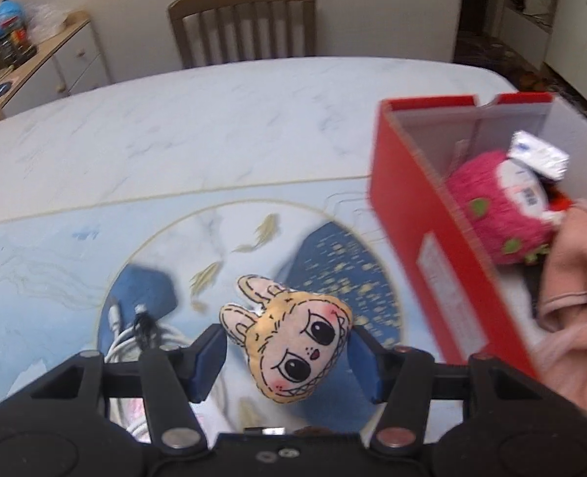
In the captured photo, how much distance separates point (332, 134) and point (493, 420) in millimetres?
377

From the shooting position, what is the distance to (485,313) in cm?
16.4

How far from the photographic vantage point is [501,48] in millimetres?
2156

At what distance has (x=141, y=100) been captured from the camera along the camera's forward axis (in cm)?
49.8

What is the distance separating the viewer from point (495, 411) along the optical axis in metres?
0.064

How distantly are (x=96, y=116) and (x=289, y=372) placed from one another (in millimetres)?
525

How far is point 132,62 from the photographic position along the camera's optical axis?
3.597ft

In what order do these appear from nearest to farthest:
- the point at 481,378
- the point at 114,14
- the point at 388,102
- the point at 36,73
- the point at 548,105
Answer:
the point at 481,378 < the point at 388,102 < the point at 548,105 < the point at 36,73 < the point at 114,14

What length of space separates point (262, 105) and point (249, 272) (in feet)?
0.837

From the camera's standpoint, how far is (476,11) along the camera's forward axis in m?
2.262

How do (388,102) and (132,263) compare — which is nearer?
(388,102)

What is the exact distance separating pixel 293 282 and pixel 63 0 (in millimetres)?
1264

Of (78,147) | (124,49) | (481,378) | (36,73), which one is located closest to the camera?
(481,378)

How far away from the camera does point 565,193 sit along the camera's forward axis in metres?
0.293

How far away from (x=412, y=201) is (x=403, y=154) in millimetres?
32

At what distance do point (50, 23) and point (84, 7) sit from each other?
0.453 feet

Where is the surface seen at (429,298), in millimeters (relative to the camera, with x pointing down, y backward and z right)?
(41, -240, 95)

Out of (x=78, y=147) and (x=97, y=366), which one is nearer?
(x=97, y=366)

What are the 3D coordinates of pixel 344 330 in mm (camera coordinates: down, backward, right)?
(38, -145, 21)

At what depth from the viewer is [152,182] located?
1.227 ft

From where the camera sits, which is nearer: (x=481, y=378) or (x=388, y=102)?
(x=481, y=378)

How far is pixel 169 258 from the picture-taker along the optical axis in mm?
309

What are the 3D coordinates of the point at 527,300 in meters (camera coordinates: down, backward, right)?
(0.050, -0.254, 0.194)
